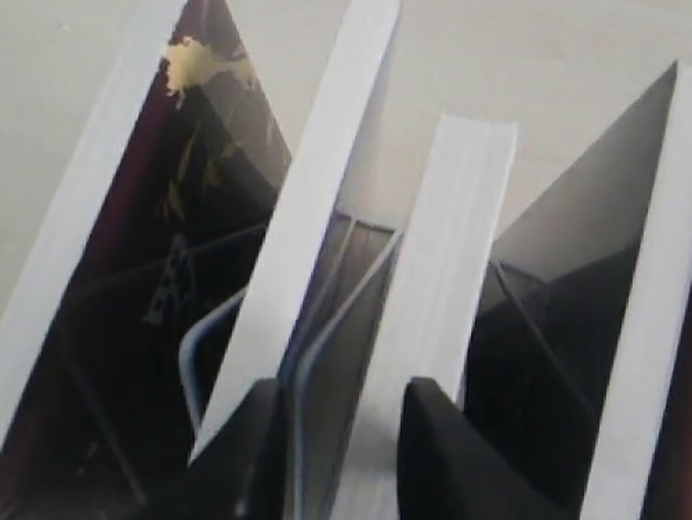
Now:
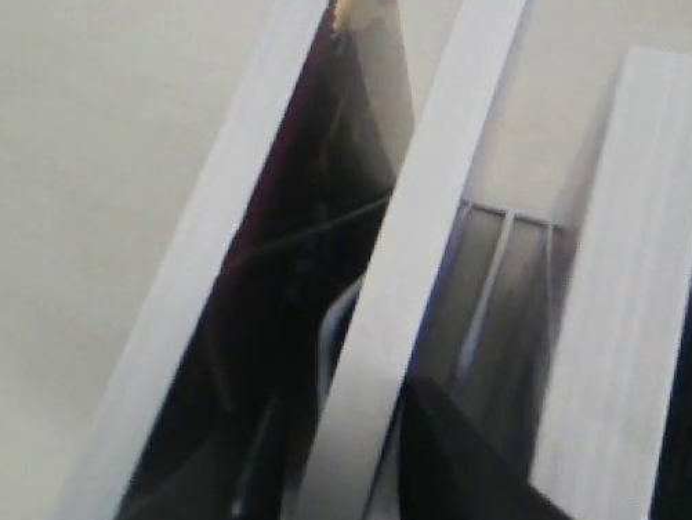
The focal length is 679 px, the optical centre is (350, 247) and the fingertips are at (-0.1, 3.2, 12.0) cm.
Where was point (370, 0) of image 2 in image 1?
[212, 59]
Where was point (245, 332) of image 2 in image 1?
[104, 349]
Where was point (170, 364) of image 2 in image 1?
[25, 372]
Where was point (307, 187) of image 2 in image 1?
[159, 221]
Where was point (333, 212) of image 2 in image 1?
[192, 242]
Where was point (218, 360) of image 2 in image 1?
[81, 375]
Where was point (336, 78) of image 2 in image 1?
[179, 128]
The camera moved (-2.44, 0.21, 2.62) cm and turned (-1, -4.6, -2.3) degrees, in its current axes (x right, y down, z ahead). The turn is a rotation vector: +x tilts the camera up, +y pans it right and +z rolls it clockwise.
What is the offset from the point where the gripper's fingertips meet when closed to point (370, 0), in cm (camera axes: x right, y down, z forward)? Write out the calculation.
Match in image 1: (212, 59)
Lens distortion: small
With the camera's turn undone = (212, 59) rotated by (1, 4.6, 2.3) degrees = (275, 44)
Disparity in x = 275 - 370 = -95 px
Pixels from centre = 275 - 350 = -75 px
Depth = (focal length * move right - pixels from centre * move ahead) / disparity = (679 * (-2.44) - (-75) * 2.62) / (-95) = (-1656.76 - (-196.5)) / (-95) = -1460.26 / (-95) = 15.4 cm
Right of the camera = (x - centre x) * depth / focal length = (370 - 350) * 15.4 / 679 = 0.5 cm
Down from the camera = (y - centre y) * depth / focal length = (0 - 247) * 15.4 / 679 = -5.6 cm
Offset = (right, down, depth) - fingertips = (0.5, -5.6, 15.4) - (-0.1, 3.2, 12.0) = (0.6, -8.8, 3.4) cm
If I closed now, would that point be between the fingertips? no
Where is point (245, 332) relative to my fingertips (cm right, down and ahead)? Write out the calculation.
Match in image 1: (104, 349)
Lens distortion: small
With the camera's turn undone = (104, 349) rotated by (1, 4.6, 2.3) degrees = (161, 326)
Disparity in x = 161 - 245 = -84 px
Pixels from centre = 161 - 350 = -189 px
Depth = (focal length * move right - pixels from centre * move ahead) / disparity = (679 * (-2.44) - (-189) * 2.62) / (-84) = (-1656.76 - (-495.18)) / (-84) = -1161.58 / (-84) = 13.8 cm
Right of the camera = (x - centre x) * depth / focal length = (245 - 350) * 13.8 / 679 = -2.1 cm
Down from the camera = (y - centre y) * depth / focal length = (332 - 247) * 13.8 / 679 = 1.7 cm
Offset = (right, down, depth) - fingertips = (-2.1, 1.7, 13.8) - (-0.1, 3.2, 12.0) = (-2.0, -1.5, 1.8) cm
If I closed now, would that point be between the fingertips? no
